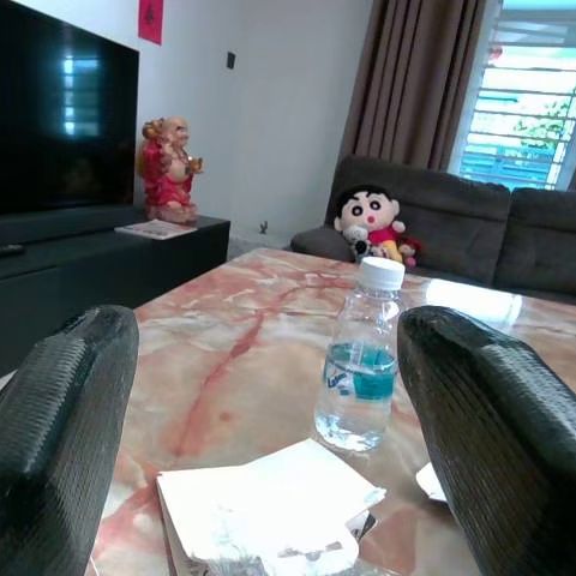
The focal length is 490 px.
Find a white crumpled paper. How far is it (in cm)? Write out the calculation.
Pixel: (265, 510)
Edge pixels: (167, 533), (384, 495)
Size in pixels = sqrt((384 - 167)^2 + (533 - 495)^2) = 220 px
Physical size ≈ 11.1 cm
Distance from the camera = focal length * physical size / size in pixels = 490 * 11.1 / 220 = 24.7 cm
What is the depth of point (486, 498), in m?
0.069
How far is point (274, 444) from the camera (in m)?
0.342
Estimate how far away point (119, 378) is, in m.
0.088
